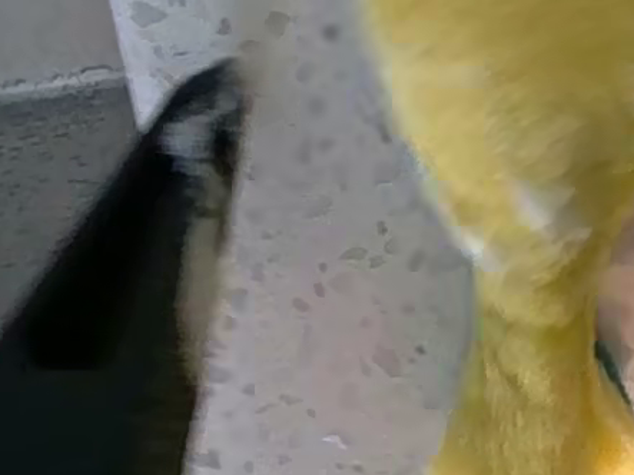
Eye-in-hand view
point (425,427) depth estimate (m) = 0.151
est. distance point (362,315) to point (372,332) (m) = 0.003
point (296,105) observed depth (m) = 0.132
